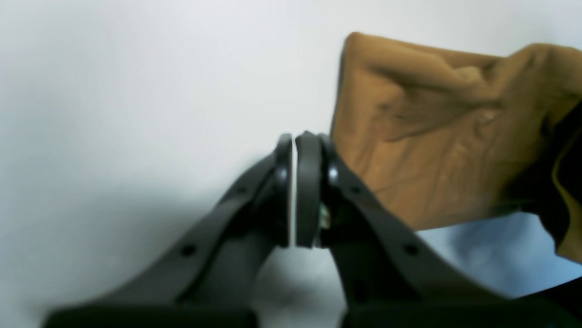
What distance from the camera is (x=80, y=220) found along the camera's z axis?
135 millimetres

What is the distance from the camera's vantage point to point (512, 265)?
282mm

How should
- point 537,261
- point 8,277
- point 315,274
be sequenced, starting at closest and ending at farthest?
point 8,277, point 315,274, point 537,261

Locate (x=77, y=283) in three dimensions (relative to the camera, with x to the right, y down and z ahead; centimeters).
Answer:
(-11.3, 6.3, 14.5)

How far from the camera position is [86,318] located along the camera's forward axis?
40 millimetres

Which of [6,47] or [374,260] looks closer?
[374,260]

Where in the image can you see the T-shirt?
[440,134]

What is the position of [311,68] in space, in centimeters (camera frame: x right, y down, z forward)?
(1.1, -5.1, 14.5)

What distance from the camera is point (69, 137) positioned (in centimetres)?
12.2

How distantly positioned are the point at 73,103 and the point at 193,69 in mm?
52

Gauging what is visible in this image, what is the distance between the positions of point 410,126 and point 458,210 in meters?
0.09

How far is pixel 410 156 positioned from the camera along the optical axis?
6.70 inches

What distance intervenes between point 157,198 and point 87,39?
76mm

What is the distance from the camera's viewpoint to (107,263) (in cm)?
14.7

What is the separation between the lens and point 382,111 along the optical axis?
0.497ft

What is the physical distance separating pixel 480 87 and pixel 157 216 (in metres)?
0.21

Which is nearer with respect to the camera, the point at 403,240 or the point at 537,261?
the point at 403,240

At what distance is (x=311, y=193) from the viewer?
0.10 m
